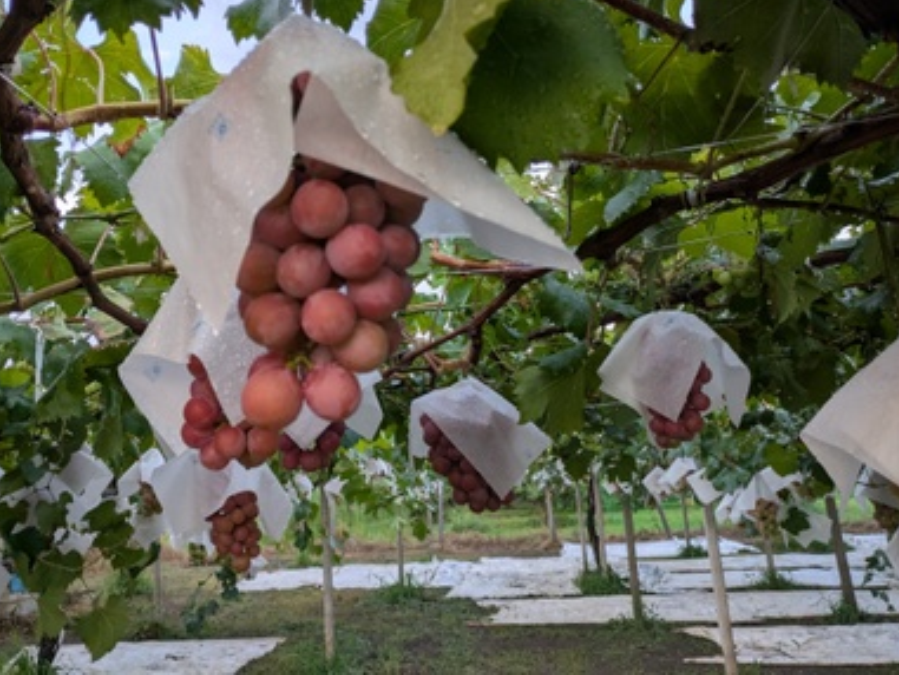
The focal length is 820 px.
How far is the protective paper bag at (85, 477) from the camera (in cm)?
260.0
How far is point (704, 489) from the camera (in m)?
4.130
